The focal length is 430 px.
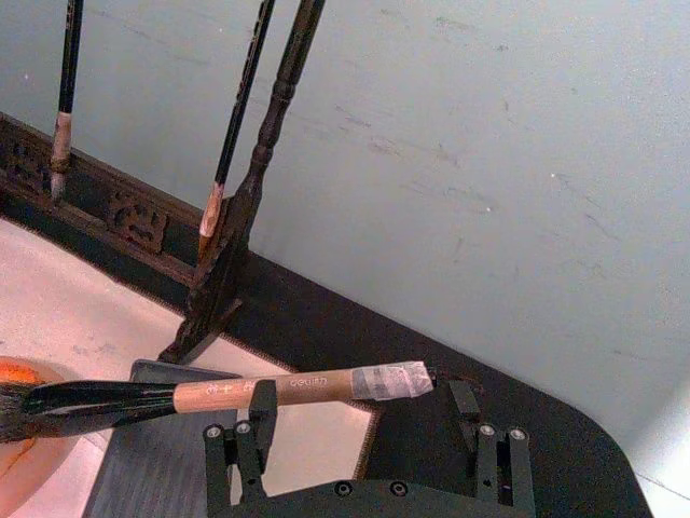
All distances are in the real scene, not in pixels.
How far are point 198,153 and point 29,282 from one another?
22.0 cm

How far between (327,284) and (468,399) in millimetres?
345

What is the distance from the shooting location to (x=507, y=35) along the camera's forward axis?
35.9 centimetres

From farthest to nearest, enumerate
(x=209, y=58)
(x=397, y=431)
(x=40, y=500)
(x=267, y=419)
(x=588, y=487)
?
(x=209, y=58) → (x=588, y=487) → (x=397, y=431) → (x=40, y=500) → (x=267, y=419)

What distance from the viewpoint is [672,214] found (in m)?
0.371

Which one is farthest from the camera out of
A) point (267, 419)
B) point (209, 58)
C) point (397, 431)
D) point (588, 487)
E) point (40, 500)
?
point (209, 58)

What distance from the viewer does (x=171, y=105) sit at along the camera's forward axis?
0.466 m

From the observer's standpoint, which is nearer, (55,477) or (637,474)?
(55,477)

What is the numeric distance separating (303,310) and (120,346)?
175 mm

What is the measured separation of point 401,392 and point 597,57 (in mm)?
335

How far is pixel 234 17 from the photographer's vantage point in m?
0.415

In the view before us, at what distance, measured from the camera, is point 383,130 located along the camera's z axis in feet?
1.360

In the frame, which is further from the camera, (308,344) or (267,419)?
(308,344)

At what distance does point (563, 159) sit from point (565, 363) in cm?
21.3

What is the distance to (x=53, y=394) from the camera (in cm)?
19.3

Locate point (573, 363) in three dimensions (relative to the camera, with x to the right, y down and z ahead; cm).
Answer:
(24.2, 10.9, 44.3)

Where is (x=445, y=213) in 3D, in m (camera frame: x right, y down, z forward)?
(0.104, -0.046, 0.426)

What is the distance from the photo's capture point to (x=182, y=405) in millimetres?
190

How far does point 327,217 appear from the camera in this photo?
462 mm

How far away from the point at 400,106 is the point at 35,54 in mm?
435

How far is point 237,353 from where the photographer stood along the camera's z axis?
0.341m

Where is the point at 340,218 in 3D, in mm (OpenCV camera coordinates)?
(-3, -44, 459)
